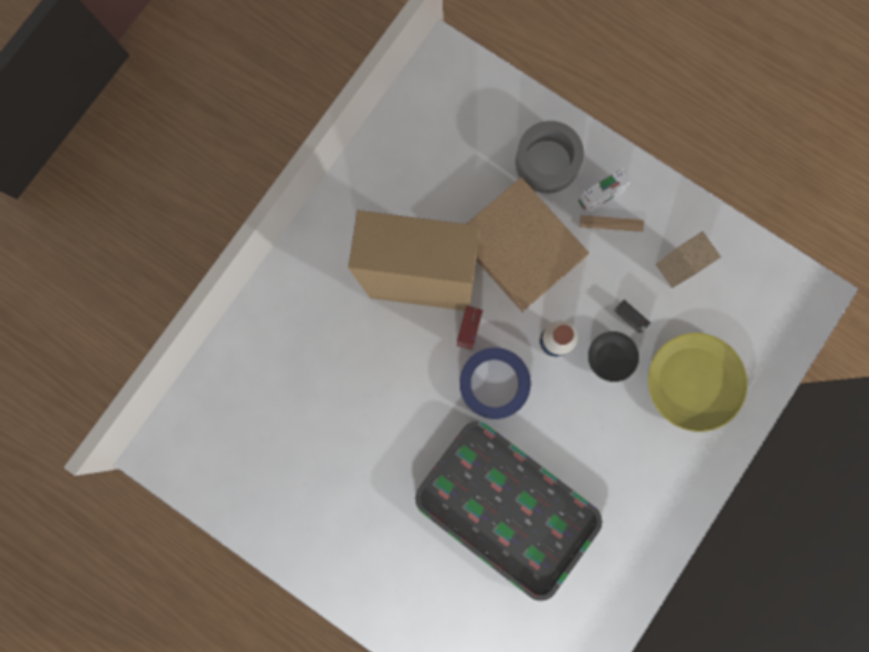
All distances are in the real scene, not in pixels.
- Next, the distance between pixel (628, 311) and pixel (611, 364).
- ~8.9 centimeters
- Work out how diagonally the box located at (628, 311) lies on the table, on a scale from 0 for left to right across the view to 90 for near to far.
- ~43 degrees
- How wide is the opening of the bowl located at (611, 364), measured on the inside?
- ~7.9 centimeters
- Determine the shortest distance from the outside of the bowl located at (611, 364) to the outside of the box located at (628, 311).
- ~2.0 centimeters
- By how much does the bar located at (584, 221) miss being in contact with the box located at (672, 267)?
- ~5.6 centimeters
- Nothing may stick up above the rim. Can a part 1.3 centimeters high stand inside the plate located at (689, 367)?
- yes
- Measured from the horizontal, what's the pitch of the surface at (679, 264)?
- ~89 degrees
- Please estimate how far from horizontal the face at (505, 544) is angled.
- ~0 degrees
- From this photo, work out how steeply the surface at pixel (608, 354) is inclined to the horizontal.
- ~0 degrees
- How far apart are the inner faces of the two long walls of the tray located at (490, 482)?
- ~15.3 centimeters
